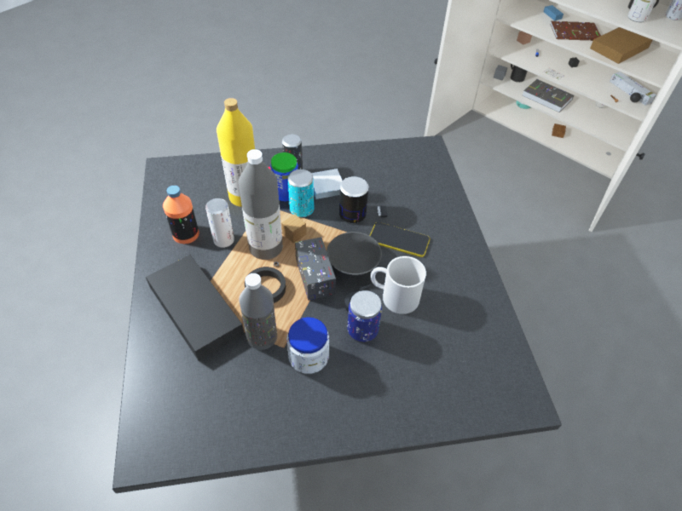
the block seen at (293, 228) observed depth	4.6ft
the mug seen at (405, 276) observed depth	4.4ft
the box seen at (314, 268) observed depth	4.3ft
the bottle seen at (261, 208) observed depth	4.1ft
the spot at (551, 467) observed depth	5.7ft
the spot at (308, 261) observed depth	4.3ft
